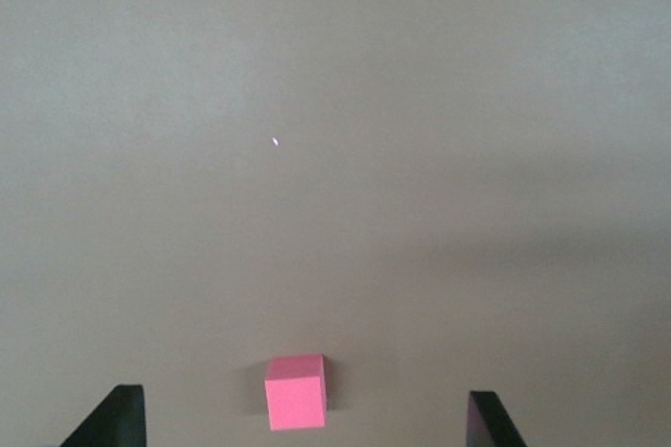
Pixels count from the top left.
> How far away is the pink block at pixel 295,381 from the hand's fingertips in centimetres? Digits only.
44.7
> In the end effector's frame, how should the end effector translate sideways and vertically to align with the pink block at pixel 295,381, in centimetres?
left: 4.0 / down: 15.9
